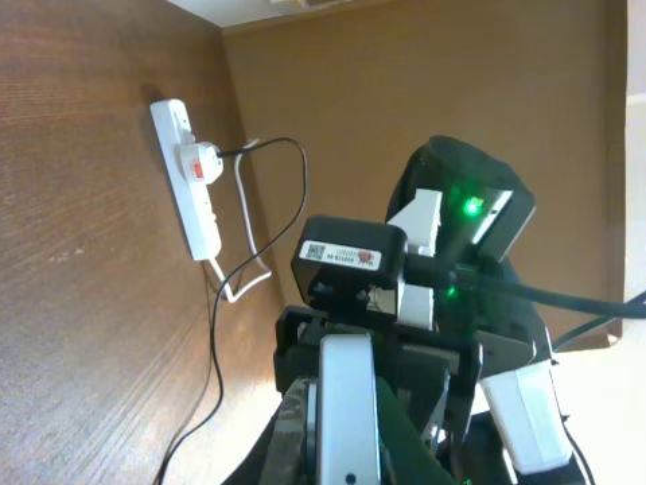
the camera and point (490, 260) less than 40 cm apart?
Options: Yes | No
Yes
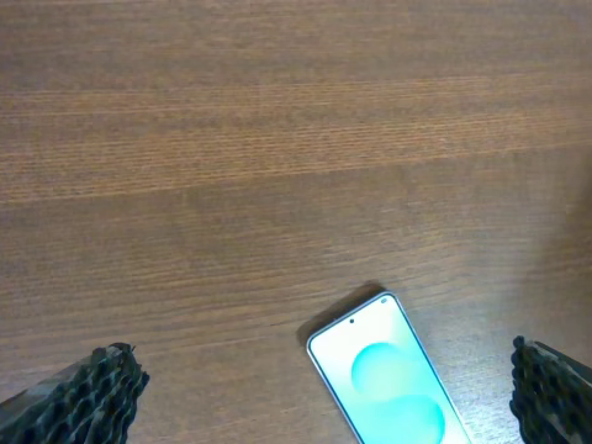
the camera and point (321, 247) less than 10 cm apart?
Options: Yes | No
No
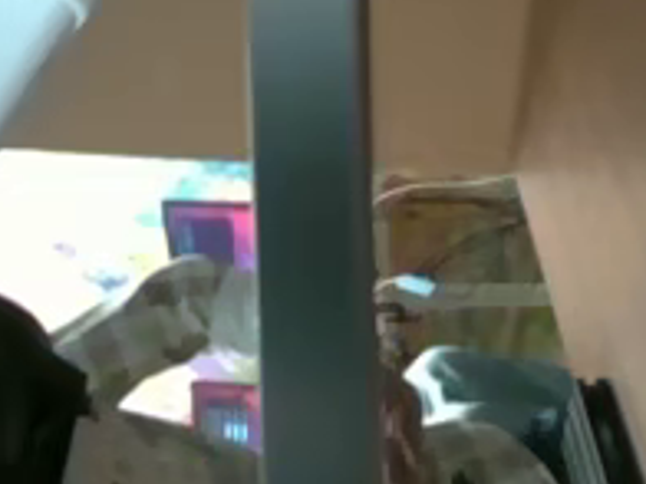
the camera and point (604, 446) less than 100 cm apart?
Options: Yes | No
Yes
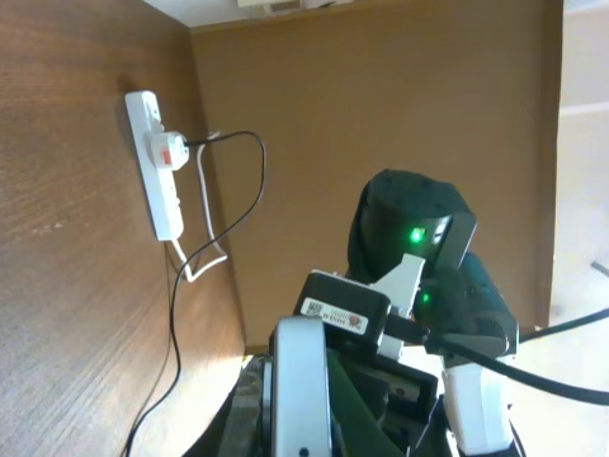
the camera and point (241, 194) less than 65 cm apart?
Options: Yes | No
No
